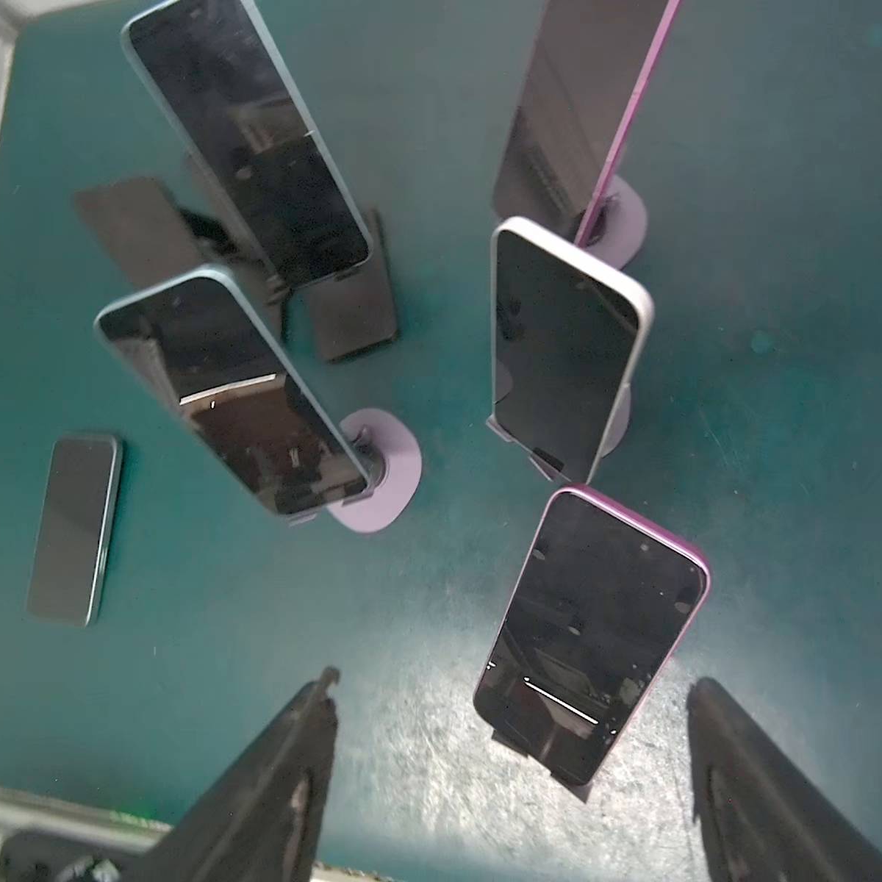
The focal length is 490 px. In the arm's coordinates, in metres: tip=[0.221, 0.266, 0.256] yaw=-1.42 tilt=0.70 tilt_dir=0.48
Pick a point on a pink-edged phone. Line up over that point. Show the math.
Pink-edged phone: at (589, 634)
Where the gripper would land: (584, 606)
Offset right in the image ≈ 0.001 m
Offset up in the image ≈ -0.012 m
Image right, in the arm's axes = (cos(yaw), sin(yaw)) = (cos(-1.42), sin(-1.42)) = (0.150, -0.989)
Image up, in the arm's axes = (-sin(yaw), cos(yaw)) = (0.989, 0.150)
Move = offset right * image right + offset up * image up = 0.001 * (0.150, -0.989) + (-0.012) * (0.989, 0.150) = (-0.012, -0.003) m
New position = tip + move = (0.221, 0.266) + (-0.012, -0.003) = (0.209, 0.263) m
Distance to move = sqrt((-0.012)^2 + (-0.003)^2) = 0.012 m
Lined up before the move (within 0.02 m)? 0.012 < 0.02, so yes
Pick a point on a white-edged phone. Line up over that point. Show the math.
White-edged phone: at (560, 351)
Where the gripper would land: (584, 606)
Offset right in the image ≈ -0.004 m
Offset up in the image ≈ 0.104 m
Image right, in the arm's axes = (cos(yaw), sin(yaw)) = (cos(-1.42), sin(-1.42)) = (0.150, -0.989)
Image up, in the arm's axes = (-sin(yaw), cos(yaw)) = (0.989, 0.150)
Move = offset right * image right + offset up * image up = -0.004 * (0.150, -0.989) + 0.104 * (0.989, 0.150) = (0.102, 0.020) m
New position = tip + move = (0.221, 0.266) + (0.102, 0.020) = (0.323, 0.286) m
Distance to move = sqrt(0.102^2 + 0.020^2) = 0.104 m
Lined up before the move (within 0.02 m)? 0.104 >= 0.02, so no
